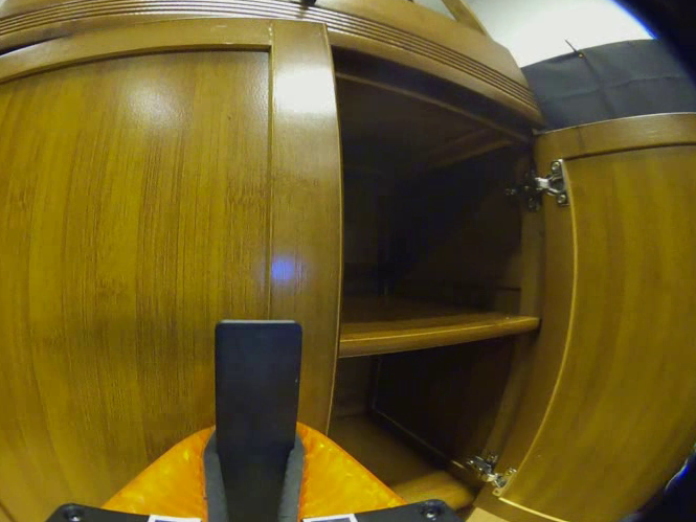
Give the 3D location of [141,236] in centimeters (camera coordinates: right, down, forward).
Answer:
(-9.4, -1.4, 13.3)

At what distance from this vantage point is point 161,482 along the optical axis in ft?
0.22

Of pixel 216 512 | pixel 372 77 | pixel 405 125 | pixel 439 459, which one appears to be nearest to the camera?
pixel 216 512

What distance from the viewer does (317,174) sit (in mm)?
147

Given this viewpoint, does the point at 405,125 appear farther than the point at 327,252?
Yes

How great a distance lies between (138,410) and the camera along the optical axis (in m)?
0.13

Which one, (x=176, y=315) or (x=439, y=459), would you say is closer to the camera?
(x=176, y=315)

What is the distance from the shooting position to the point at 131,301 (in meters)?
0.13

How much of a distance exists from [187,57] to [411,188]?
42.9 centimetres

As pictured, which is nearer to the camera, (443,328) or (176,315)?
(176,315)

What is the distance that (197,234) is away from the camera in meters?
0.14

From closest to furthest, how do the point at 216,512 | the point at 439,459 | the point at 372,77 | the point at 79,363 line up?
the point at 216,512 → the point at 79,363 → the point at 372,77 → the point at 439,459

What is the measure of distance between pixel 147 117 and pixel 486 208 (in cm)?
36.6

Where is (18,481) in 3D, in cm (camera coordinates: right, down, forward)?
(-19.9, 17.3, 8.8)

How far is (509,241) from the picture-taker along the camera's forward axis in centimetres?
35.2

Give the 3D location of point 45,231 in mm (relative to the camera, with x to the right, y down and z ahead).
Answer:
(-142, -19, 112)

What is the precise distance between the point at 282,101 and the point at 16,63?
176mm

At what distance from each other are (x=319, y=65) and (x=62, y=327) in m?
0.20

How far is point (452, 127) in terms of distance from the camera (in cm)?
30.3

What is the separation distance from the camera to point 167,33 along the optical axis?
0.398 ft

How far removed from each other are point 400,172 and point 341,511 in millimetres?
508

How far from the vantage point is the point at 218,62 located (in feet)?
0.46

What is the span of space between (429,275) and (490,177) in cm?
18.5
